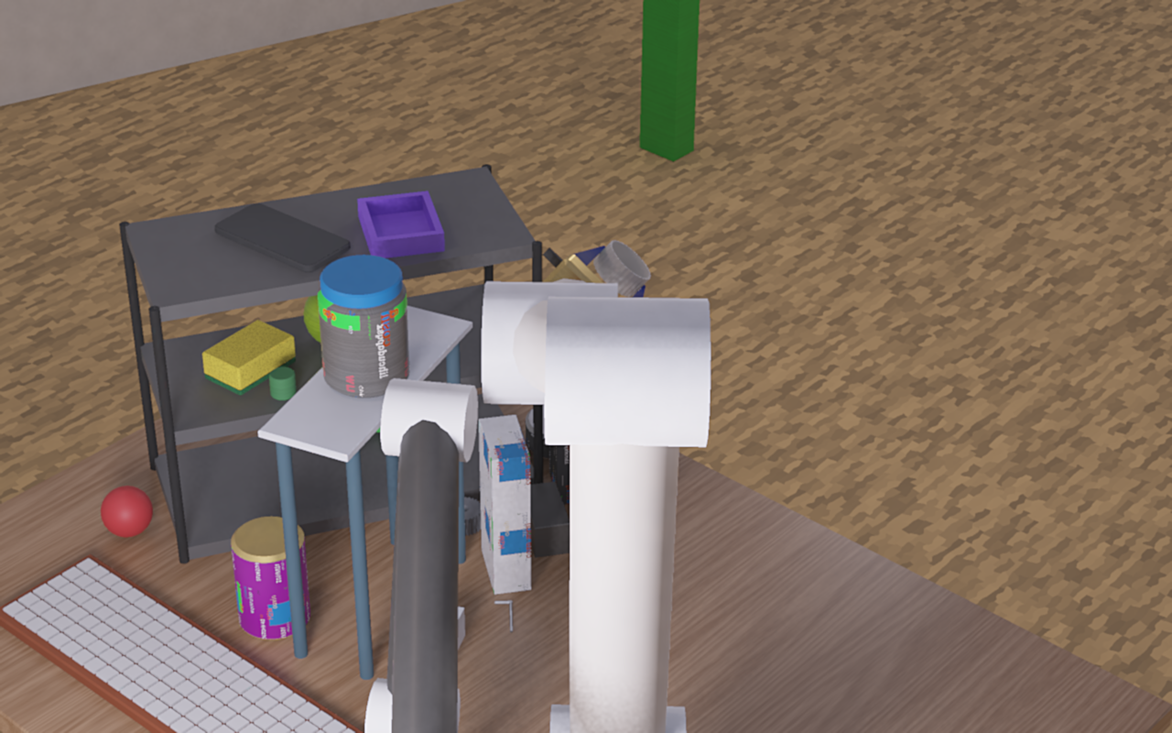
sensor-to-block at (548, 521) distance (meters): 2.34
the cylinder at (282, 383) depth estimate (meters): 2.28
point (854, 46)-the ball at (126, 511) closer to camera: ball at (126, 511)
point (1155, 657) depth (meters): 3.28
point (583, 354) z distance from camera (meters): 1.51
est. distance the box at (504, 503) to the cylinder at (282, 383) (meters): 0.27
